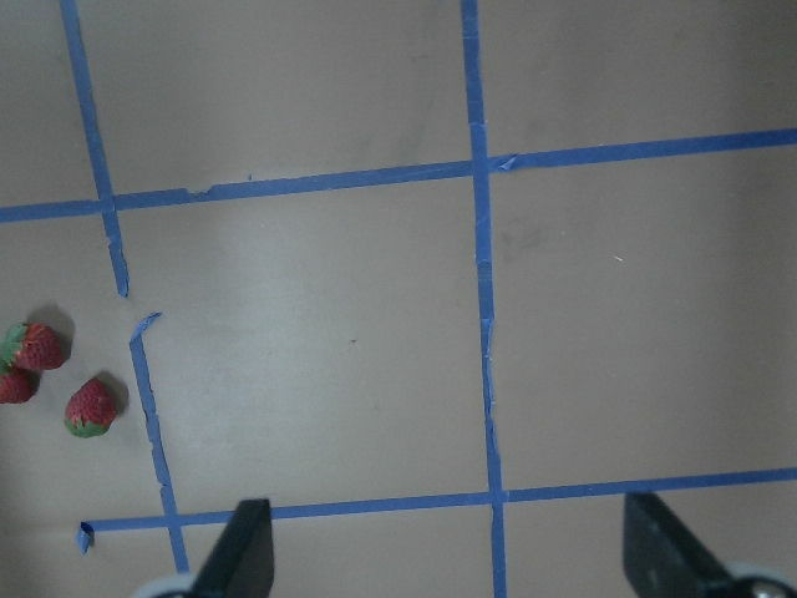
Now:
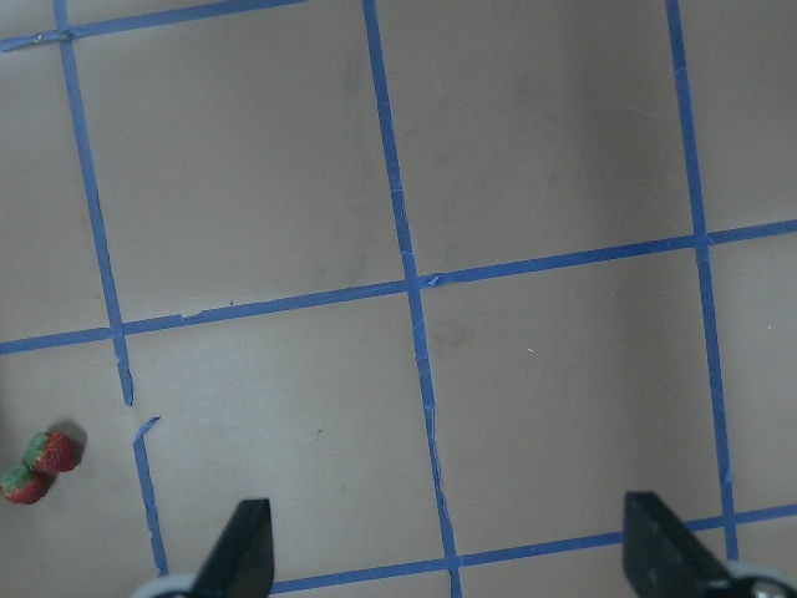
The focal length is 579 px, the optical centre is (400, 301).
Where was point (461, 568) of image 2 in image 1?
[506, 504]
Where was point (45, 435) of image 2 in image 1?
[24, 325]
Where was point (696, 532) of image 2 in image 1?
[784, 483]
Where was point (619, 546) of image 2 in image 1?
[692, 492]
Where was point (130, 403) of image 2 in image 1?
[124, 293]
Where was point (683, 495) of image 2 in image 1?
[776, 441]
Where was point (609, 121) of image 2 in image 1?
out of view
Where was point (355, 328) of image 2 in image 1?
[403, 218]
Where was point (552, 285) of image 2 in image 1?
[658, 179]
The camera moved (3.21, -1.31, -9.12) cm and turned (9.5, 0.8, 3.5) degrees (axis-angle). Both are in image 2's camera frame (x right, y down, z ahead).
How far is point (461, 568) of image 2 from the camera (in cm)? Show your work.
In image 1: (506, 504)
Lens distortion: small
Without the rotation = (506, 504) rotated by (-9.5, -0.8, -3.5) degrees = (522, 611)
Disparity in x = 522 - 461 = 61 px
Pixels from centre = 522 - 400 = 122 px
Depth = (focal length * move right - pixels from centre * move ahead) / disparity = (579 * 3.21 - 122 * (-9.12)) / 61 = (1858.59 - (-1112.64)) / 61 = 2971.23 / 61 = 48.7 cm
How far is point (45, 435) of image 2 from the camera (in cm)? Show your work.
In image 1: (24, 325)
Lens distortion: small
Without the rotation = (24, 325) rotated by (-9.5, -0.8, -3.5) degrees = (8, 448)
Disparity in x = 8 - 45 = -37 px
Pixels from centre = 8 - 400 = -392 px
Depth = (focal length * move right - pixels from centre * move ahead) / disparity = (579 * 3.21 - (-392) * (-9.12)) / (-37) = (1858.59 - 3575.04) / (-37) = -1716.45 / (-37) = 46.4 cm
